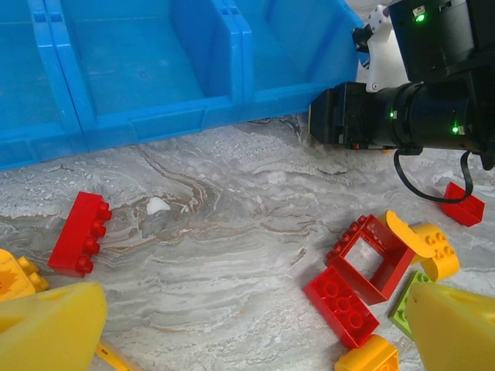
**How far is it, along the gripper's heading, from the fingertips to the lone red block at (77, 233)?
[1] 7.3 centimeters [2] 12.6 centimeters [3] 4.2 centimeters**
2

**Which way is the lone red block at (77, 233), left or right of the gripper jaws?
[1] left [2] right**
1

